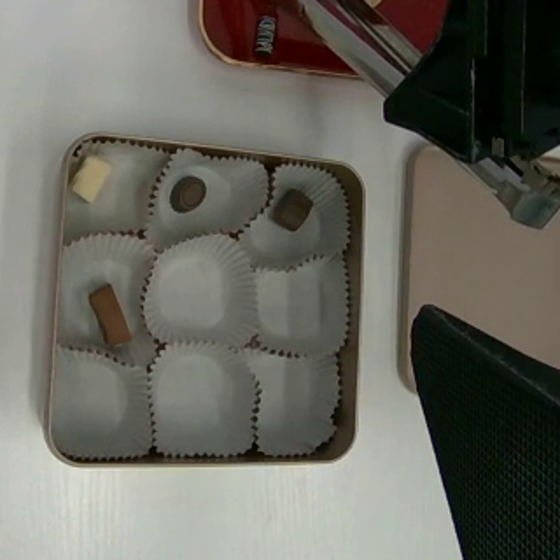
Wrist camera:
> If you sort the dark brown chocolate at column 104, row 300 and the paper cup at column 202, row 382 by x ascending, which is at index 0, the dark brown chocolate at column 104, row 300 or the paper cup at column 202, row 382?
The dark brown chocolate
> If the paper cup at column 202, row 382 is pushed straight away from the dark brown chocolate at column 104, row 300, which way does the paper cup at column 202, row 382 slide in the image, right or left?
Right
